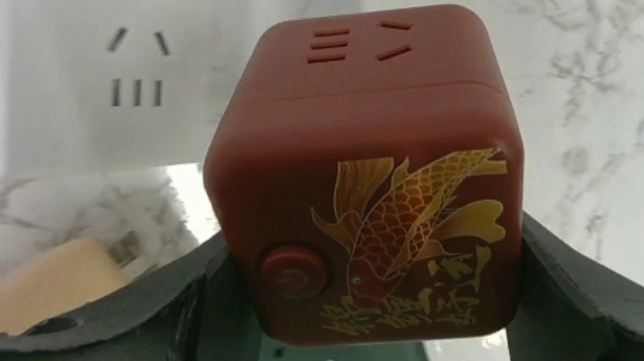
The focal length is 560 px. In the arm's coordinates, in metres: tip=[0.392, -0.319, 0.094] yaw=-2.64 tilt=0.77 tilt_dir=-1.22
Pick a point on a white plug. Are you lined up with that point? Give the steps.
White plug: at (68, 50)
Going straight down, the gripper lands at: (384, 221)
Gap right in the image ≈ -0.080 m
Gap up in the image ≈ 0.046 m
Image right, in the arm's axes = (cos(yaw), sin(yaw)) = (cos(-2.64), sin(-2.64)) = (-0.877, -0.481)
Image up, in the arm's axes = (-sin(yaw), cos(yaw)) = (0.481, -0.877)
Move = gap right × image right + gap up × image up = -0.080 × (-0.877, -0.481) + 0.046 × (0.481, -0.877) = (0.092, -0.002) m
New position = tip + move = (0.392, -0.319) + (0.092, -0.002) = (0.484, -0.321) m
Distance to move = √(0.092² + (-0.002)²) = 0.092 m
Lined up (within 0.02 m)? 0.092 ≥ 0.02, so no
